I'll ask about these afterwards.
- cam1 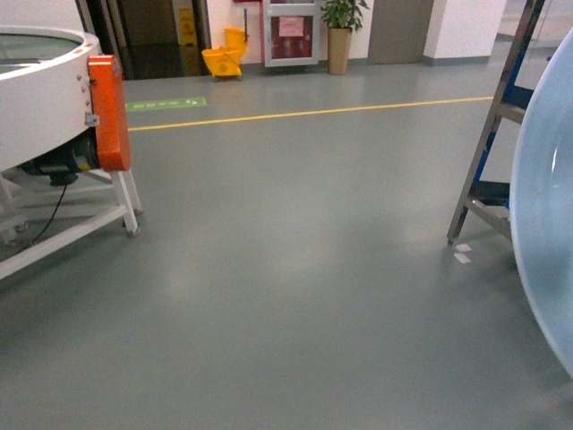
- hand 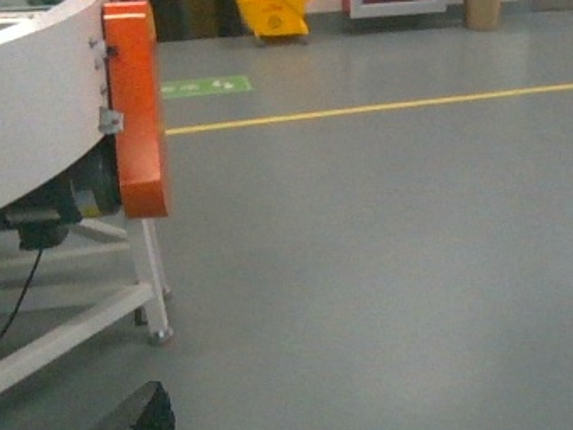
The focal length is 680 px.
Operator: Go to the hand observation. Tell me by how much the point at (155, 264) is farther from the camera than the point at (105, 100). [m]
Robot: It's 0.37 metres farther away.
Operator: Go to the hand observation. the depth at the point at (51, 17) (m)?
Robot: The camera is 1.25 metres from the point at (51, 17).
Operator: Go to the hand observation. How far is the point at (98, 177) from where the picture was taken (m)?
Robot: 1.40 metres from the camera.
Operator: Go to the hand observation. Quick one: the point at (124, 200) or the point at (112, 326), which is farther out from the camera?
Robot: the point at (112, 326)
